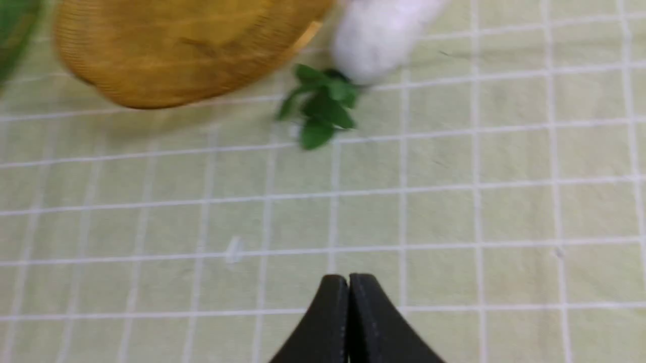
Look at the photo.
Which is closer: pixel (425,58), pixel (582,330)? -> Pixel (582,330).
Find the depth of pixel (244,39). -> Approx. 36.8cm.
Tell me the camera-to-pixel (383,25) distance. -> Approx. 29.4cm.
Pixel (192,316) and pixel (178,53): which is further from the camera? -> Pixel (178,53).
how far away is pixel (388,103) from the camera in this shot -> Approx. 33.3cm.
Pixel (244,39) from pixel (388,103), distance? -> Approx. 13.0cm.
